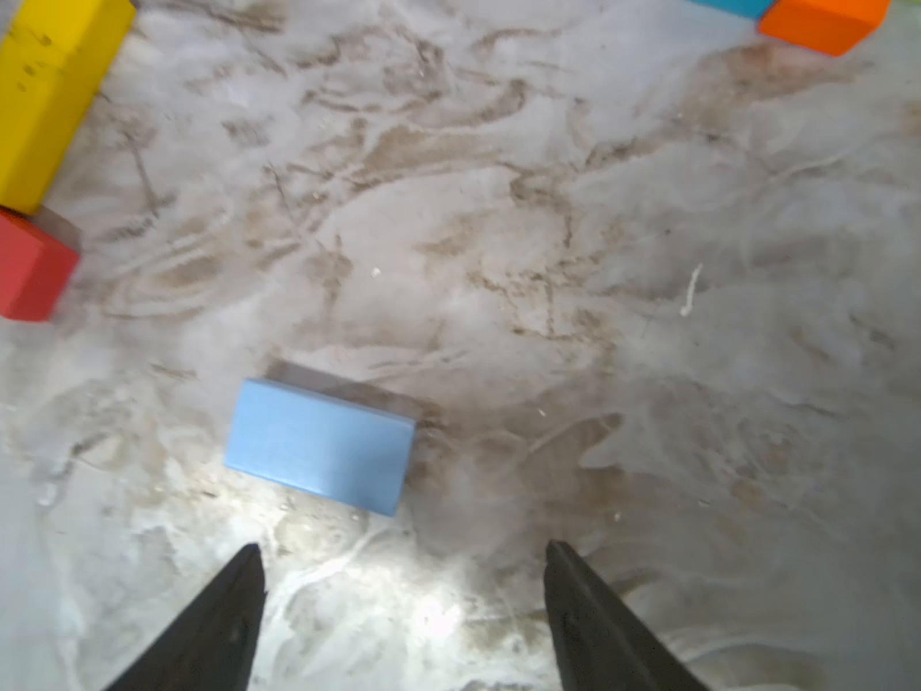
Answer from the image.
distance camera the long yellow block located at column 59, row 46 Roughly 14.5 cm.
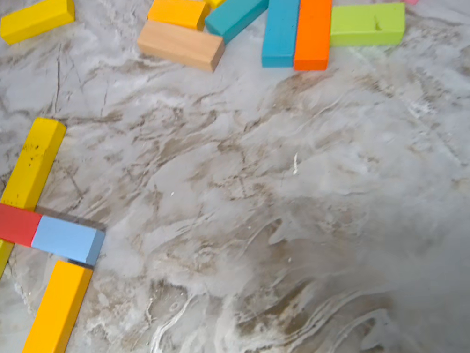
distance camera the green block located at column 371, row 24 Roughly 27.4 cm.
